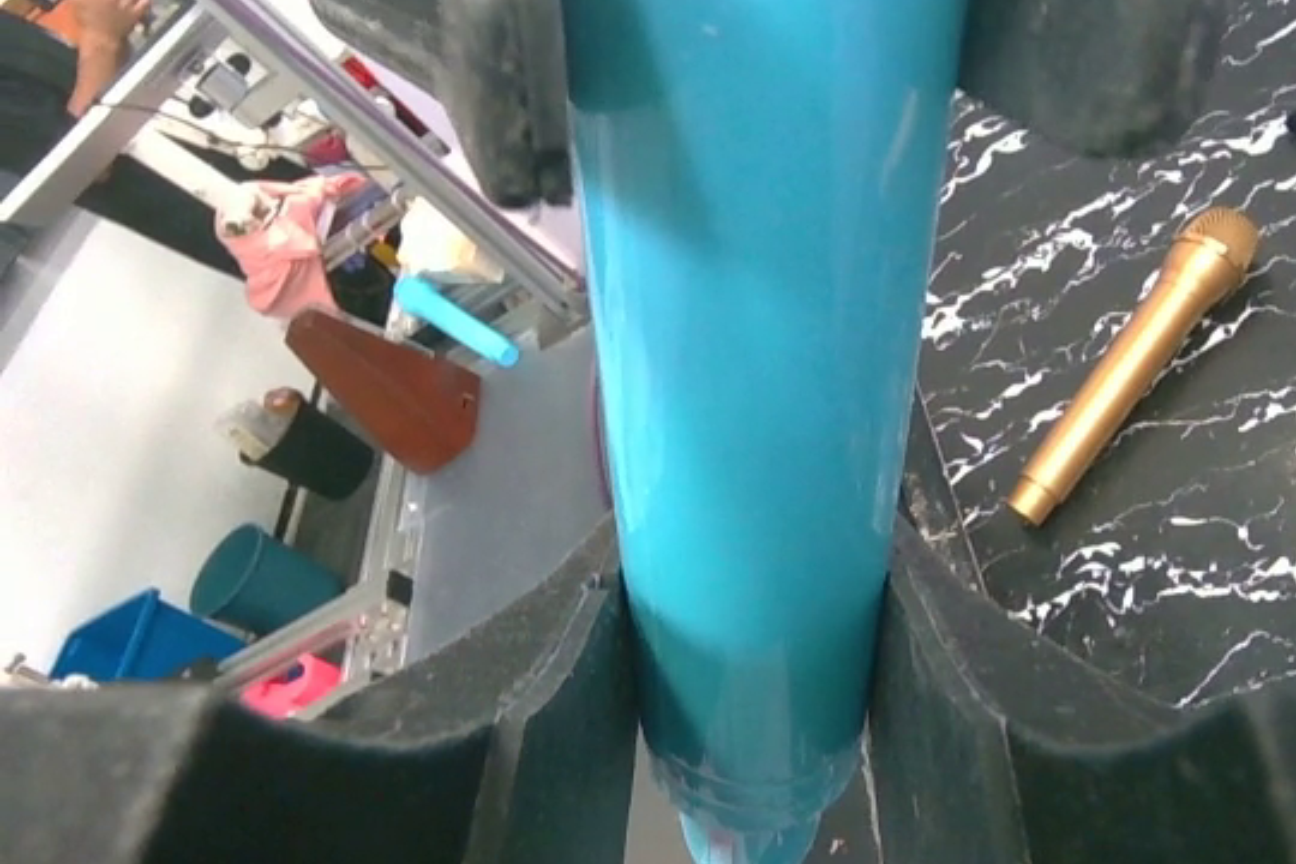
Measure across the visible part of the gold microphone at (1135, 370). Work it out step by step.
Actual size ~ 23.0 cm
Opposite edges: (1035, 523), (1238, 215)
Apparent size = sqrt((1238 - 1035)**2 + (523 - 215)**2) = 369 px
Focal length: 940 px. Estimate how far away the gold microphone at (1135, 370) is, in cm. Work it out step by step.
Depth = focal length * actual size / apparent size = 940 * 23.0 / 369 = 58.6 cm
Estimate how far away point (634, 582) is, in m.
0.108
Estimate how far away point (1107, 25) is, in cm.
6.0
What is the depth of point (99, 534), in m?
2.235
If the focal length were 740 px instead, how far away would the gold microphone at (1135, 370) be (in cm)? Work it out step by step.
Depth = focal length * actual size / apparent size = 740 * 23.0 / 369 = 46.1 cm
